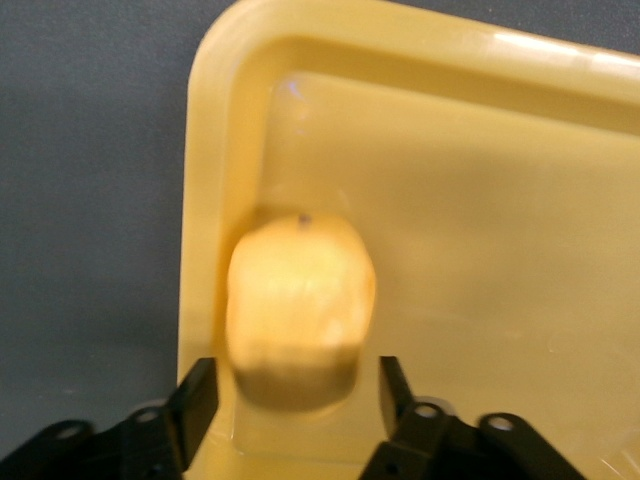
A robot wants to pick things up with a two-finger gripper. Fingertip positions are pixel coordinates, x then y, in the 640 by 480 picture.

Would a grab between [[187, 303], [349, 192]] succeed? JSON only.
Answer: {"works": false, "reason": "slips"}

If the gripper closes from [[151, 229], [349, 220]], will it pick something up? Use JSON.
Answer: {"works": false, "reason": "slips"}

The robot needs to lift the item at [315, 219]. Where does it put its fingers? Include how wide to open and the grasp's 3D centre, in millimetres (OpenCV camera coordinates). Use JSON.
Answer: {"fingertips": [[206, 294], [384, 317]], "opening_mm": 77, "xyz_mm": [-11, 27, 167]}

